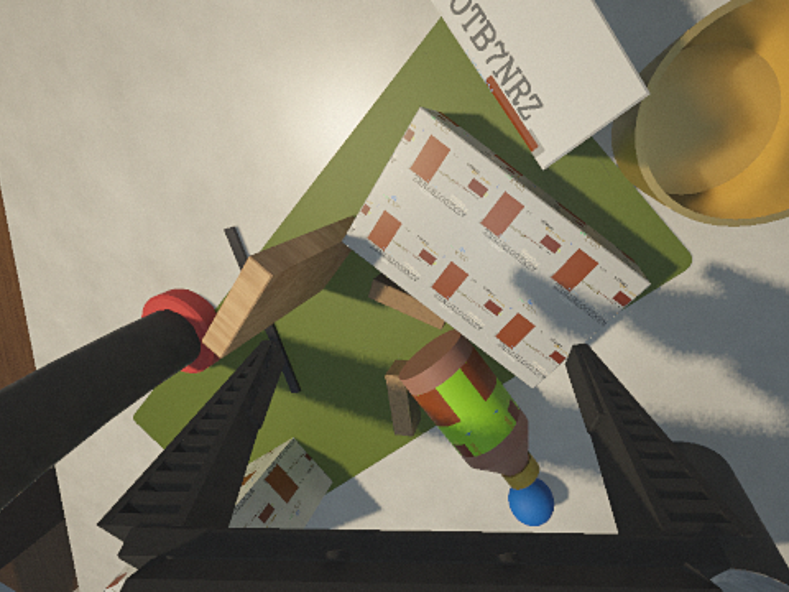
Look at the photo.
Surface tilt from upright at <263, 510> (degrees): 0
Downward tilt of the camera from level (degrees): 60
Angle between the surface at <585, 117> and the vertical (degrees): 90
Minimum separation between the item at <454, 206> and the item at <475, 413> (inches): 0.5
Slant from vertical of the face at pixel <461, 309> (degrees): 90
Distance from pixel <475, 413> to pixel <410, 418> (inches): 3.1
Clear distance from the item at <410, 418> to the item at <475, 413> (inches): 0.2
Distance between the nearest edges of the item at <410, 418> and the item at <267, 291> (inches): 3.6
